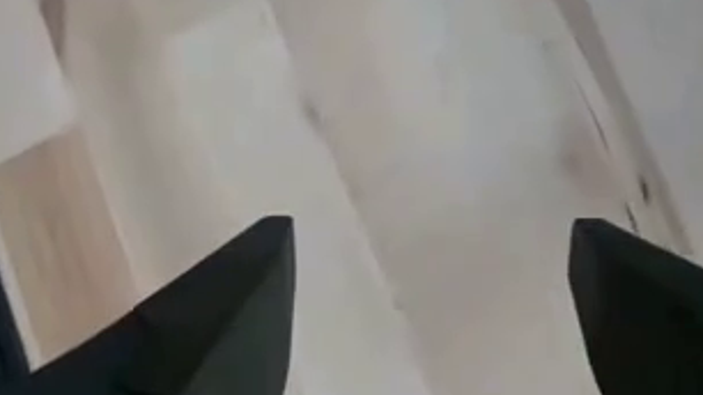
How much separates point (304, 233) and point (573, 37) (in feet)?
0.37

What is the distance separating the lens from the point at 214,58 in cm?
26.9

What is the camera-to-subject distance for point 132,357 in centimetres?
6.7

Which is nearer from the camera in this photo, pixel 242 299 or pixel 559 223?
pixel 242 299

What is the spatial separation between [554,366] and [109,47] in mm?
196

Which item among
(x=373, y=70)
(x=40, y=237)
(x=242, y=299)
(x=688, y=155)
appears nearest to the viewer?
(x=242, y=299)

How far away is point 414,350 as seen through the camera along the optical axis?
252 millimetres

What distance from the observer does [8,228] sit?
0.29 m

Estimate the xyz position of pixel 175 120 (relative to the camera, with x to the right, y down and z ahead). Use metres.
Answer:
(-0.065, -0.029, 0.274)

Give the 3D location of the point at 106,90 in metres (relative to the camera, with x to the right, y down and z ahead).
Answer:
(-0.093, -0.041, 0.281)

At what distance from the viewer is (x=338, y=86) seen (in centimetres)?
25.7

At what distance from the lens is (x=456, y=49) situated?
0.810ft

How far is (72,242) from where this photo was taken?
28.5 centimetres

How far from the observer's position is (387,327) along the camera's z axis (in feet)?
0.83

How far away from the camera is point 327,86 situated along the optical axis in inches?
10.18

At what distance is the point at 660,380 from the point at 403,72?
0.597ft

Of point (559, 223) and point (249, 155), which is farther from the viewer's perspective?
point (249, 155)

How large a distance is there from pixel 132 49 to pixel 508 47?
0.459 feet

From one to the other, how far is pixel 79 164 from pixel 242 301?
22.6cm

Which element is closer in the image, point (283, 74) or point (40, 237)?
point (283, 74)

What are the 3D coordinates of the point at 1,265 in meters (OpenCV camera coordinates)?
(-0.135, 0.025, 0.293)

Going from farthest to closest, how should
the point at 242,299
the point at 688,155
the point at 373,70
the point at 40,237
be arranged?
1. the point at 40,237
2. the point at 373,70
3. the point at 688,155
4. the point at 242,299
